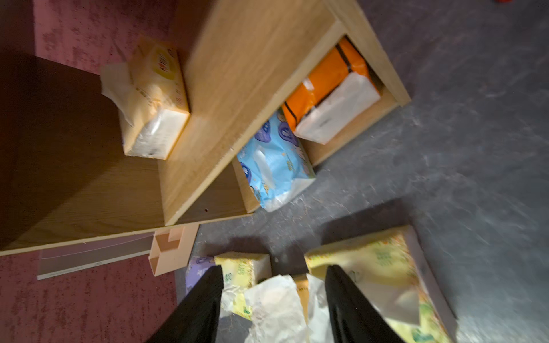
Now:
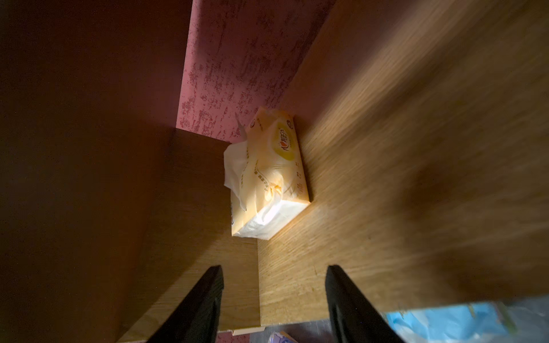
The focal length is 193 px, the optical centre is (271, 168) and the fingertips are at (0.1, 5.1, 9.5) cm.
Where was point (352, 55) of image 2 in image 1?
out of view
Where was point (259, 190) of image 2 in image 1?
[143, 106]
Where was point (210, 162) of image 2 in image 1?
[93, 98]
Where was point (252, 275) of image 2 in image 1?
[154, 193]
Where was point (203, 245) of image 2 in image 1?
[95, 171]
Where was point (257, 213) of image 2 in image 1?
[144, 126]
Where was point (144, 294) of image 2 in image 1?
[29, 212]
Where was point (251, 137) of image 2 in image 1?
[133, 63]
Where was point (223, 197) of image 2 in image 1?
[114, 131]
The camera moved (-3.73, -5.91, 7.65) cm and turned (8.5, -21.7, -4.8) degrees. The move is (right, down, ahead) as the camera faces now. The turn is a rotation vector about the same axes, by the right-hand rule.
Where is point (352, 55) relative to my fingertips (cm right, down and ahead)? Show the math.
Same point in image 1: out of view, so can't triangulate
Depth by eye ≈ 17.1 cm
Right of the camera ≈ 7.3 cm
Down from the camera ≈ -9.4 cm
Offset = (right, down, depth) - fingertips = (7.3, -9.4, 17.1) - (0.1, 5.1, 9.5) = (7.2, -14.5, 7.6) cm
If I closed now, would that point be between the fingertips? no
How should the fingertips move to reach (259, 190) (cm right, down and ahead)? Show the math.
Same point in image 1: (143, 106)
Lens distortion: small, but non-square pixels can throw off triangulation
Depth by eye ≈ 18.7 cm
Right of the camera = (x - centre x) * depth / focal length = (259 - 271) * 18.7 / 193 = -1.2 cm
Down from the camera = (y - centre y) * depth / focal length = (190 - 168) * 18.7 / 193 = 2.1 cm
Offset = (right, down, depth) - fingertips = (-1.2, 2.1, 18.7) - (0.1, 5.1, 9.5) = (-1.3, -3.0, 9.2) cm
If I closed now, would that point be between the fingertips? no
